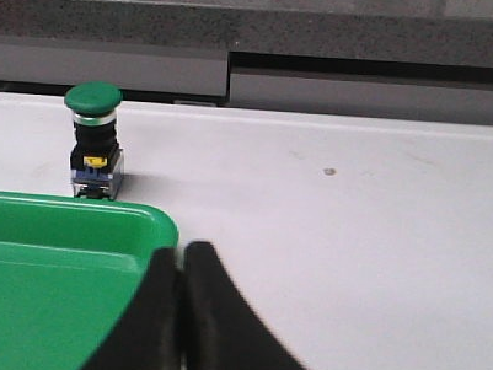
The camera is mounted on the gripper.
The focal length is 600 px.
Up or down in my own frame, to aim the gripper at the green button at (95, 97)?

Down.

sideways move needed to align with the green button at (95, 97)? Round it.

Left by 6 cm.

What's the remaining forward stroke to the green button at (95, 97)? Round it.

28 cm.

